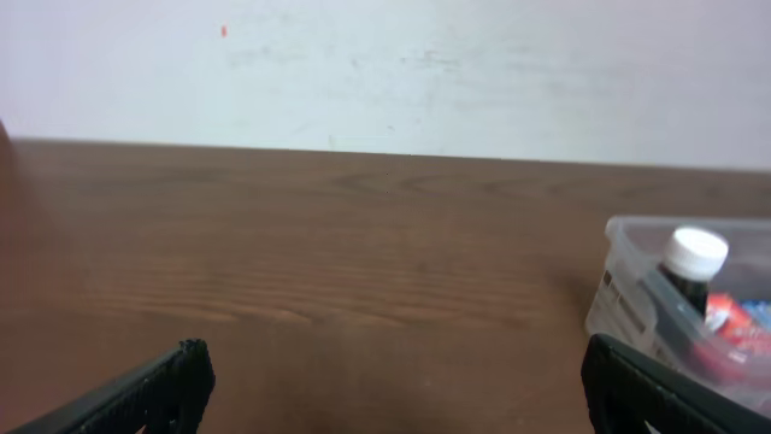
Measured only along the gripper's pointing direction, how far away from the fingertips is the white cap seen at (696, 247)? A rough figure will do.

Close to 13 cm.

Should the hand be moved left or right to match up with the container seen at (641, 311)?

For the container seen at (641, 311), it's right.

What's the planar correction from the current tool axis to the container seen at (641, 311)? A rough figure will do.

The in-plane displacement from the gripper axis to the container seen at (641, 311) amounts to 17 cm to the right and 9 cm down.

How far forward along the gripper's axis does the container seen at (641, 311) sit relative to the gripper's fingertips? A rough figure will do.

Approx. 13 cm.

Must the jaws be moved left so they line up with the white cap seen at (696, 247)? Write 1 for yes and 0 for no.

0

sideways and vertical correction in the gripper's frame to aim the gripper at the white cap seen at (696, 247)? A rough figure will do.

Shift 19 cm to the right and 5 cm down.

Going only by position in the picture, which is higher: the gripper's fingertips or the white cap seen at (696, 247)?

In the picture, the white cap seen at (696, 247) appears higher than the gripper's fingertips.

